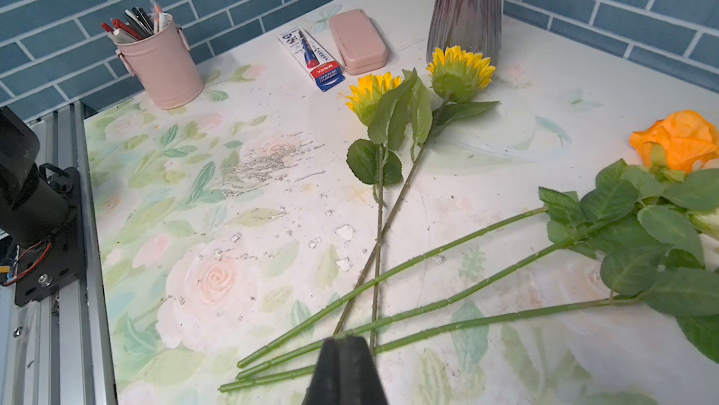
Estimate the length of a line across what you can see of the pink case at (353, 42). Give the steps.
Physical size ≈ 7.3 cm
Endpoints: (337, 48), (378, 34)
Size in the image = √((378 − 337)² + (48 − 34)²) = 43 px
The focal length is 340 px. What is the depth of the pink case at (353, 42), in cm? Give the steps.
Distance from the camera = focal length × physical size / size in the image = 340 × 7.3 / 43 = 57.7 cm
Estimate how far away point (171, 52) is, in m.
0.537
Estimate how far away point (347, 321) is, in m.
0.313
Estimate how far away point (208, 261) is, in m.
0.378
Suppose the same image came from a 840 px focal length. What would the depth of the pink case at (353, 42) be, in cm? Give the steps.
Distance from the camera = focal length × physical size / size in the image = 840 × 7.3 / 43 = 142.6 cm
